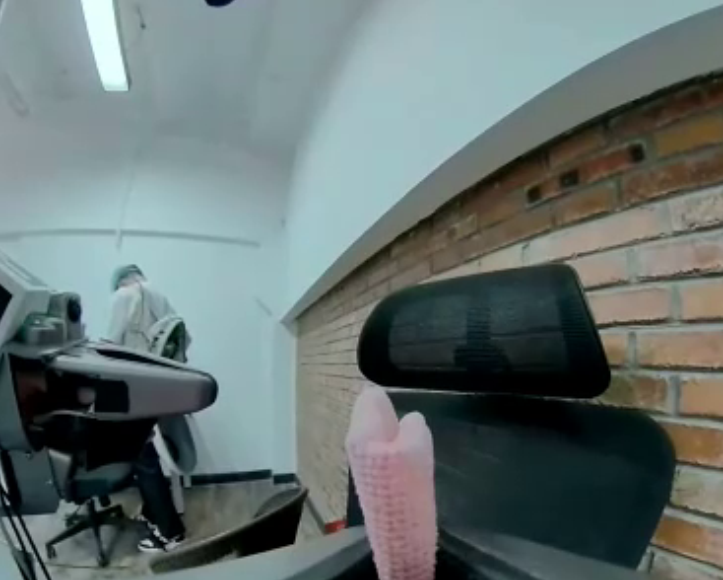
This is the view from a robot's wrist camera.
Find the depth of point (562, 225).
Answer: Around 45.7 cm.
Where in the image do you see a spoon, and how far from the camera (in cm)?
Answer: I don't see any spoon in this image.
So how far is point (144, 261) from point (586, 241)?
Answer: Around 328.4 cm.
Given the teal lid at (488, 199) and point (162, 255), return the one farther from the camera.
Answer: I can't find the teal lid in this picture.
Can you see a chair? Return a boolean.
Answer: True
